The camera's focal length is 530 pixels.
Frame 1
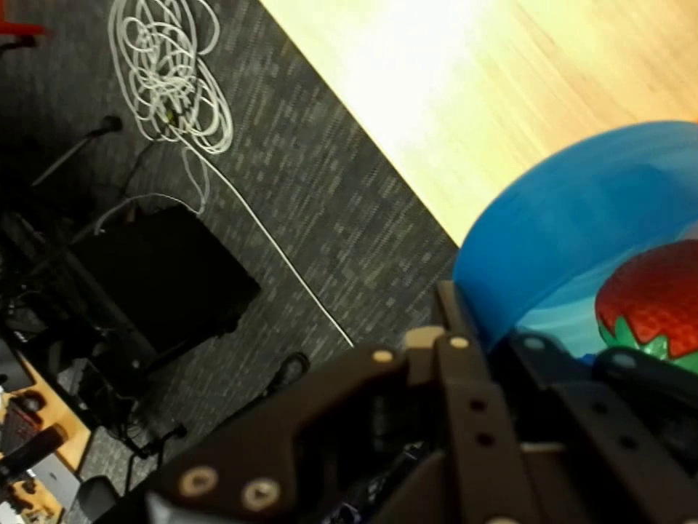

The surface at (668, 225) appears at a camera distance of 0.11 meters.
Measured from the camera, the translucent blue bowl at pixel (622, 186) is 0.12 meters away.
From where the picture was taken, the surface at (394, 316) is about 1.89 meters away.
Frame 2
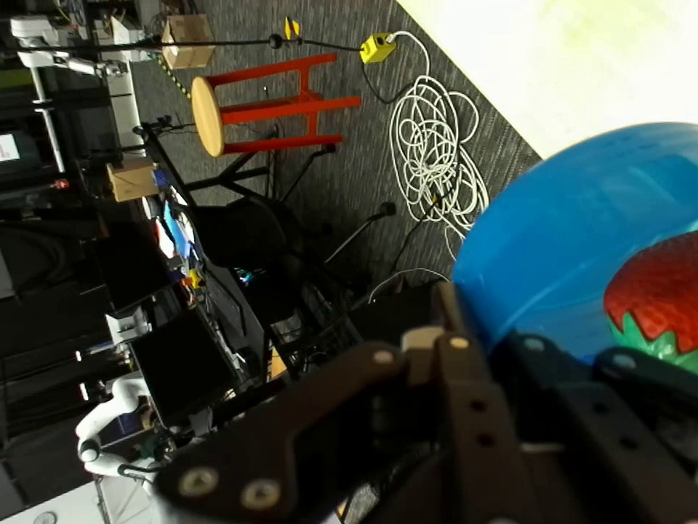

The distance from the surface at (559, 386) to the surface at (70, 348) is 7.86 meters.
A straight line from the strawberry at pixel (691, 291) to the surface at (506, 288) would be 0.07 meters long.
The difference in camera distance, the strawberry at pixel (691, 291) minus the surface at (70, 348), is -6.85 meters.
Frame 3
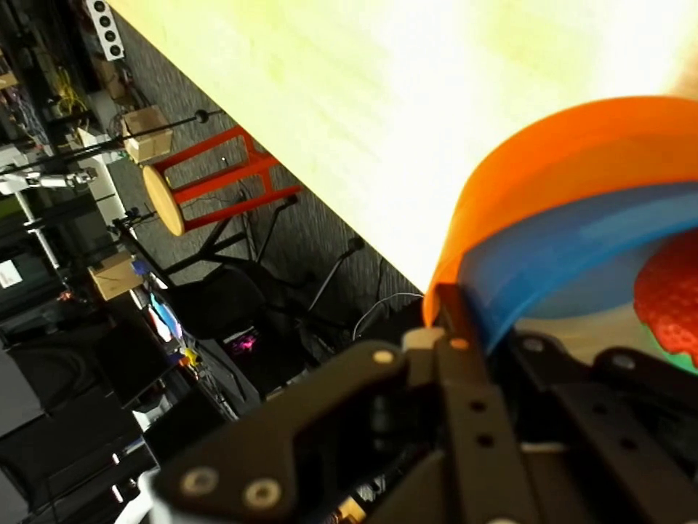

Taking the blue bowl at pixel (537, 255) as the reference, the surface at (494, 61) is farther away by 0.11 meters.
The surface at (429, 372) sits 0.12 meters from the camera.
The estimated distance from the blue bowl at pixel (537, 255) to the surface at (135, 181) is 5.62 meters.
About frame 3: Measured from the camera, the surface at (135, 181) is 5.28 meters away.
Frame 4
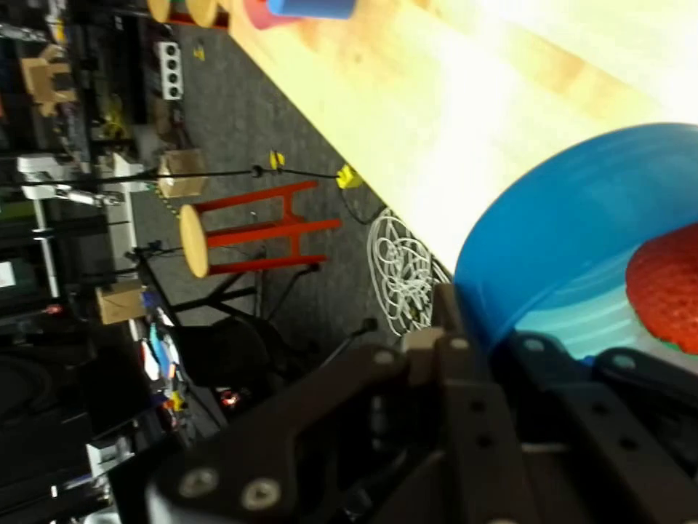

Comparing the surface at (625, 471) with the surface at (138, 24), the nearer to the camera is the surface at (625, 471).
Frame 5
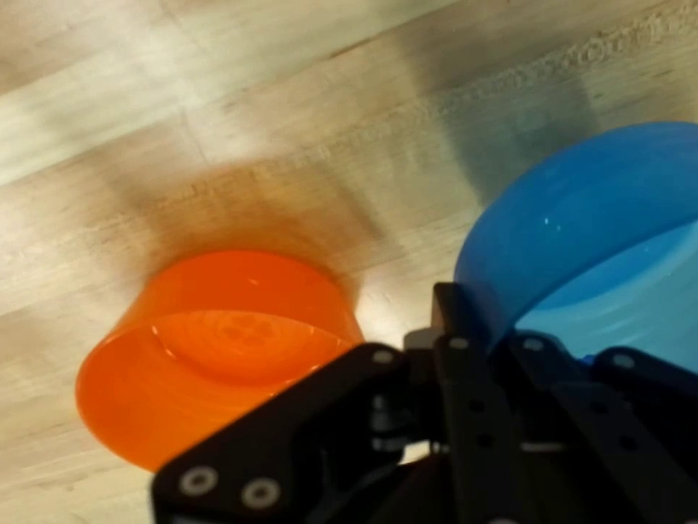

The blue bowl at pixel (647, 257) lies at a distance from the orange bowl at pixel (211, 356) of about 0.19 meters.
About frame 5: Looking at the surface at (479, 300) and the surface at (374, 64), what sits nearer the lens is the surface at (479, 300).
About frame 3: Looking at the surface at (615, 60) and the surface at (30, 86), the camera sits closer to the surface at (615, 60).
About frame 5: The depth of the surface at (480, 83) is 0.18 meters.
